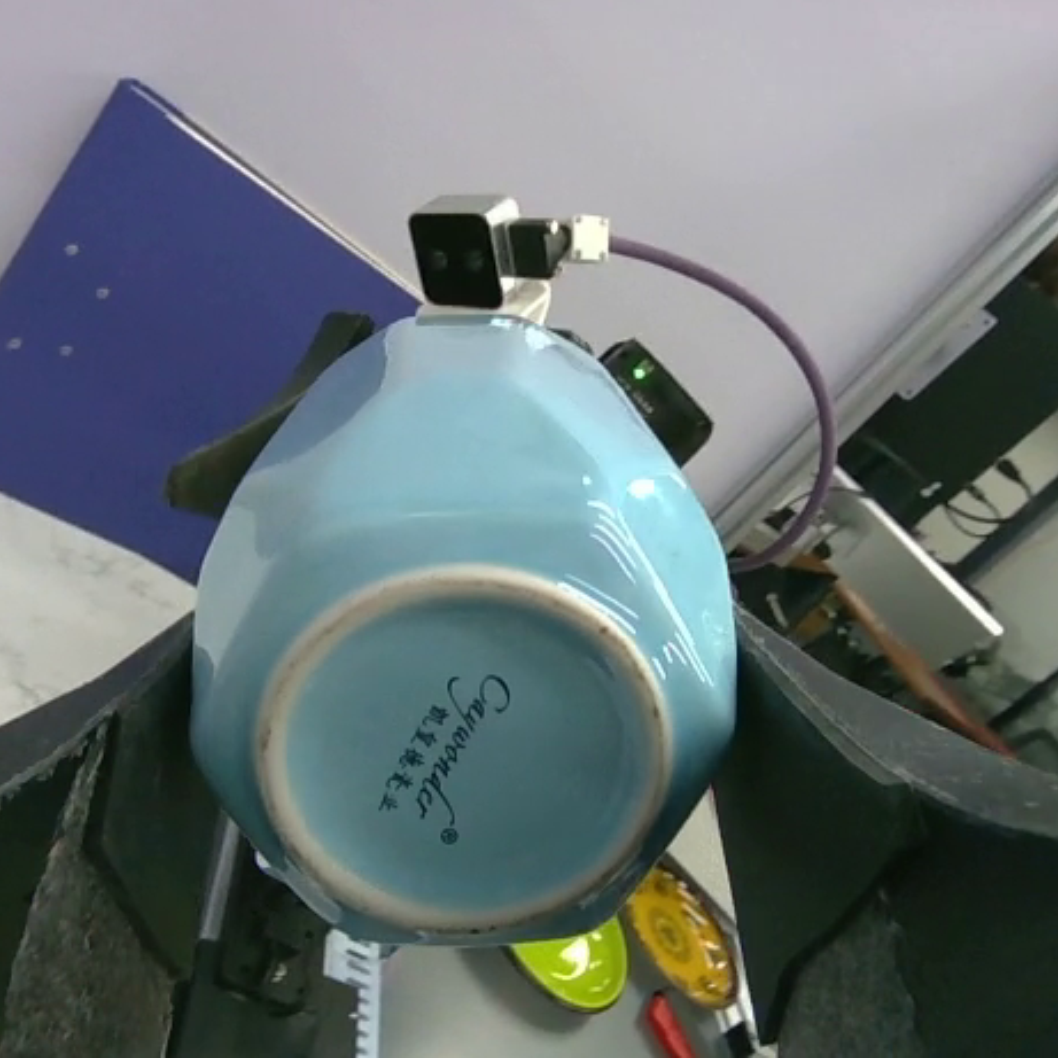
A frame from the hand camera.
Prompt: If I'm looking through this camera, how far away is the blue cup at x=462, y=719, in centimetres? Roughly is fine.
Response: Roughly 10 cm

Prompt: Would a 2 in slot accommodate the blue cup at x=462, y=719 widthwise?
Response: No

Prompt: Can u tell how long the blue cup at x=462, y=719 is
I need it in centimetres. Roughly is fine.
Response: Roughly 9 cm

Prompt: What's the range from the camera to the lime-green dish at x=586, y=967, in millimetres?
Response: Roughly 725 mm

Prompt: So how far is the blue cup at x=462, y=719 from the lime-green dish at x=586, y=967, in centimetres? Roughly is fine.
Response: Roughly 72 cm

